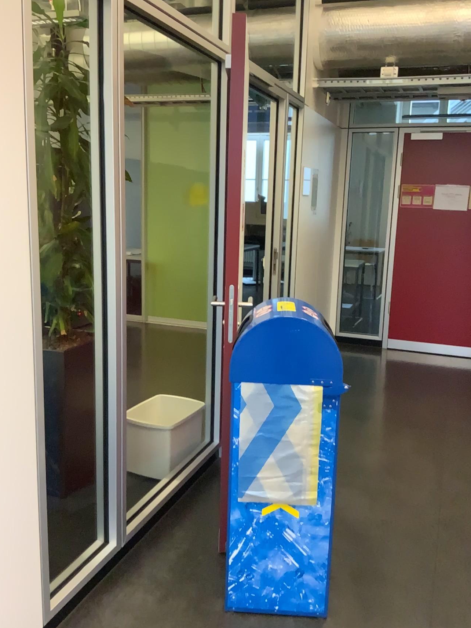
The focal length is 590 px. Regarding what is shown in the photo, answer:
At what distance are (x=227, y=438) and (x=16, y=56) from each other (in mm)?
1332

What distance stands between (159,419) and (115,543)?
60 cm

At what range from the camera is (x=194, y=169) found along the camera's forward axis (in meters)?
2.98

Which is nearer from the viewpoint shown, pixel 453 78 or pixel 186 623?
pixel 186 623

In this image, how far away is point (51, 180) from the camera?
111 inches

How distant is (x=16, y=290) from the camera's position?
5.27ft

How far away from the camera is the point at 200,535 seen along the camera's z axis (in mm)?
2553

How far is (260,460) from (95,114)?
1.58 meters

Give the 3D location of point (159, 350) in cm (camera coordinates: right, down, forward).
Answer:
(-39, 19, 302)

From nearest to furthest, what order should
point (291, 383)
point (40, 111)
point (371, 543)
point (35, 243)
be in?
point (35, 243) → point (291, 383) → point (371, 543) → point (40, 111)

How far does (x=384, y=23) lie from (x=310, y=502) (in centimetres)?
357

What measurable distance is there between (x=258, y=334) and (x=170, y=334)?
3.92ft

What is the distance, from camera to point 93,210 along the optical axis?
2559mm

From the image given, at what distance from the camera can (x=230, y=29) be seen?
3004 mm

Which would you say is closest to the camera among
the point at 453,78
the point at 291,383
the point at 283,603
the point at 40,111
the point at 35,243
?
the point at 35,243

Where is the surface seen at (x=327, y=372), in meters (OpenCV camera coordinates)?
(0.30, 0.19, 1.90)

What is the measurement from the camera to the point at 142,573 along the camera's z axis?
2296mm

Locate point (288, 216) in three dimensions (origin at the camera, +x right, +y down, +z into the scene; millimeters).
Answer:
(406, -749, 4477)

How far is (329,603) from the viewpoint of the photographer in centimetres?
216

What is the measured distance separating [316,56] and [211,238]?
2143mm

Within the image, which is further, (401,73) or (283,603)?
(401,73)

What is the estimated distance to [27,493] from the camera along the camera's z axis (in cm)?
176

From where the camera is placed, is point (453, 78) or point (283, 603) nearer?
point (283, 603)
